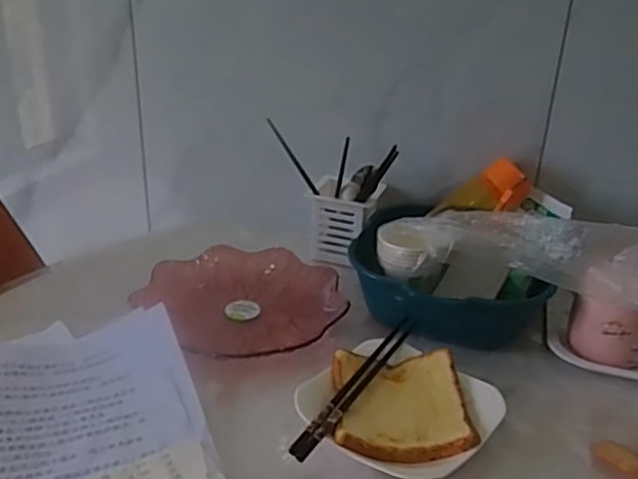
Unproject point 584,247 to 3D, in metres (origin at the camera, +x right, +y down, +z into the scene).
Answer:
(0.254, 0.008, 0.594)

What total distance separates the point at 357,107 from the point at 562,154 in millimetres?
267

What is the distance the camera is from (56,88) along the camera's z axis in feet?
8.15

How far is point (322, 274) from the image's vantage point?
0.77m

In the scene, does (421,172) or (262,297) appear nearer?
(262,297)

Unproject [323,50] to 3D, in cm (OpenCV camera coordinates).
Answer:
(0.6, -25.2, 83.0)

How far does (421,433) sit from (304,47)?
0.53 m

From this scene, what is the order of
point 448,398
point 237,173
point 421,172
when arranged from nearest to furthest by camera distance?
point 448,398
point 421,172
point 237,173

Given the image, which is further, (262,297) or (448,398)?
(262,297)

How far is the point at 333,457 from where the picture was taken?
0.52 m

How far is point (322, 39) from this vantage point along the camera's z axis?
0.82m

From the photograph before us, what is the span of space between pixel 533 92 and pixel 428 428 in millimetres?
433

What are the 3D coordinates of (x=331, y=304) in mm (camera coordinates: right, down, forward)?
(14, 76, 716)

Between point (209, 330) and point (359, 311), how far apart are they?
0.584ft

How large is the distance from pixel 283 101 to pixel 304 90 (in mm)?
34

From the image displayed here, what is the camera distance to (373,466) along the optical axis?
51.4 centimetres

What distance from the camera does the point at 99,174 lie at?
251.2cm

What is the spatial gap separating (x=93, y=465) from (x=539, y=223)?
0.46 meters

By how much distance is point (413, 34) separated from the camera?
2.574ft

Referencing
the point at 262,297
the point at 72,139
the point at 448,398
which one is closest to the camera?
the point at 448,398

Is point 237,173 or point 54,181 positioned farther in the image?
point 54,181

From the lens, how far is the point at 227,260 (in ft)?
2.59

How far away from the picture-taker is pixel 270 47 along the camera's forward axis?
846mm
